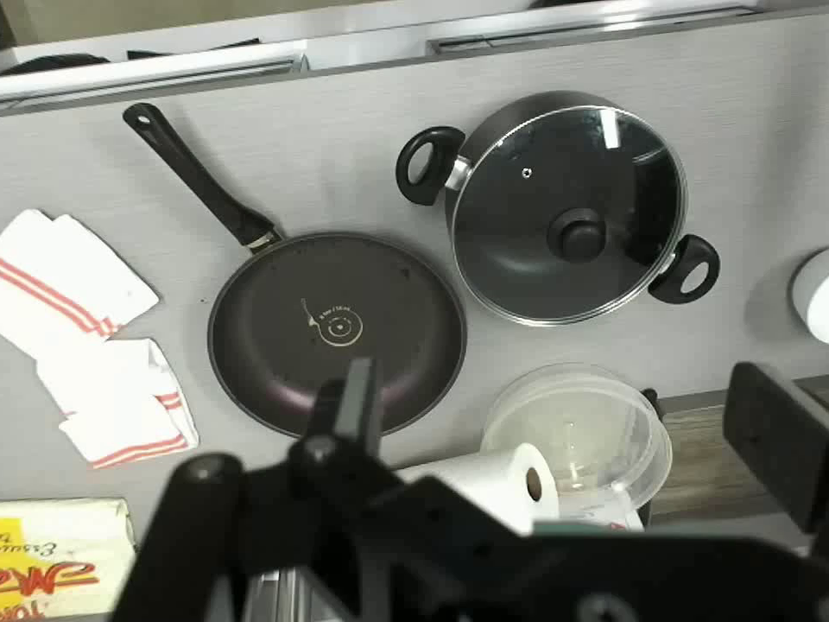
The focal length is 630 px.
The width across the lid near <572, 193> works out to 24.0 cm.
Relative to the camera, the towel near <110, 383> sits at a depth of 82.0 cm.
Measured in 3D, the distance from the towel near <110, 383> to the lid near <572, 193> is 62.2 cm.
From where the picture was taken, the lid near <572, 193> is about 64.8 cm away.
